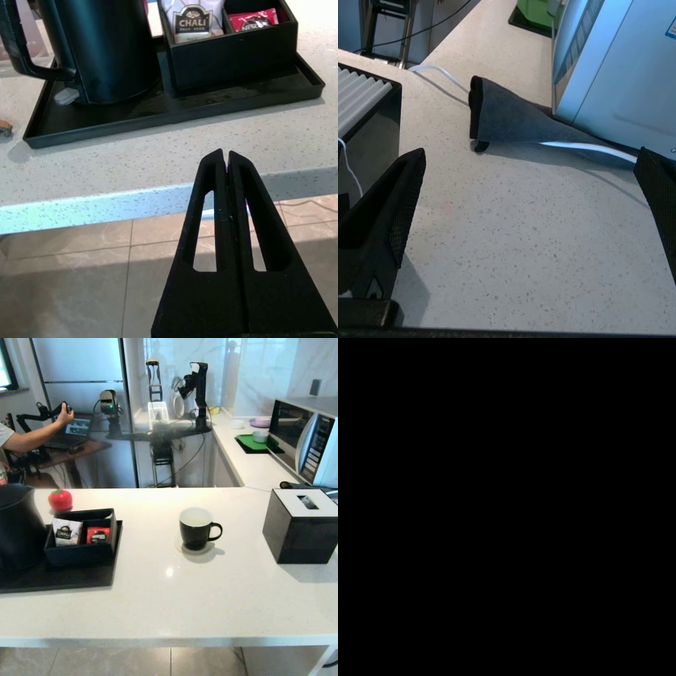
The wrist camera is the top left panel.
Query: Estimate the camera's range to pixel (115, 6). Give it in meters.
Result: 0.426 m, roughly.
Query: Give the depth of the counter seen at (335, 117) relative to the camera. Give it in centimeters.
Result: The camera is 39.1 cm from the counter seen at (335, 117).
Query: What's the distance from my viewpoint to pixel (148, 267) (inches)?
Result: Close to 51.1 in.
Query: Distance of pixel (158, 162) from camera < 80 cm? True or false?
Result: True
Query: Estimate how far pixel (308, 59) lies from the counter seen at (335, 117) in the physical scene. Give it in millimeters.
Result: 151 mm or so.
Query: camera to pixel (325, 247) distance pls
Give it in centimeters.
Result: 121.2 cm from the camera.
